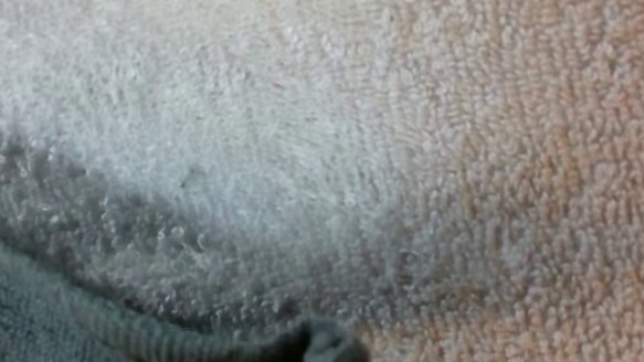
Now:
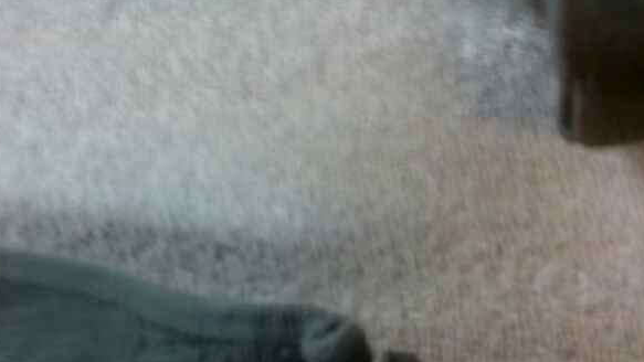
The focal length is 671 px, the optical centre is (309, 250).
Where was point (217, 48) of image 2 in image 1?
out of view
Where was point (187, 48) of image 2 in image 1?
out of view
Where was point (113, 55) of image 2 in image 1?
out of view
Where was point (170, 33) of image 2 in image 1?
out of view
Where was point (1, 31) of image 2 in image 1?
out of view
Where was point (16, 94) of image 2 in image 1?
out of view
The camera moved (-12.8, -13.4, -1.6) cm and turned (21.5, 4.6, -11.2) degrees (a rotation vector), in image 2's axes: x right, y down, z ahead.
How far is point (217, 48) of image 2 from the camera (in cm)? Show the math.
Match in image 1: out of view, so can't triangulate
Depth ≈ 22.2 cm
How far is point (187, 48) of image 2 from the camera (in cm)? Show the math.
Match in image 1: out of view, so can't triangulate
Depth ≈ 22.3 cm
